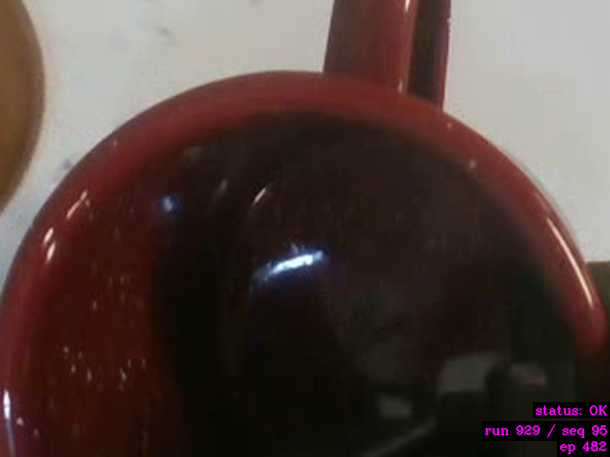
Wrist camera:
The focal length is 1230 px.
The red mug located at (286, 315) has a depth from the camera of 9.2 in.
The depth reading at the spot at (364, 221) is 9.1 in.
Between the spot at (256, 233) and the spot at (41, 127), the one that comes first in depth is the spot at (256, 233).
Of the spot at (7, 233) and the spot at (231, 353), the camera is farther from the spot at (7, 233).
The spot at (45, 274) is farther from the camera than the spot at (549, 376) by 1.8 in.
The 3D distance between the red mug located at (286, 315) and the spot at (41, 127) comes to 7.2 in.
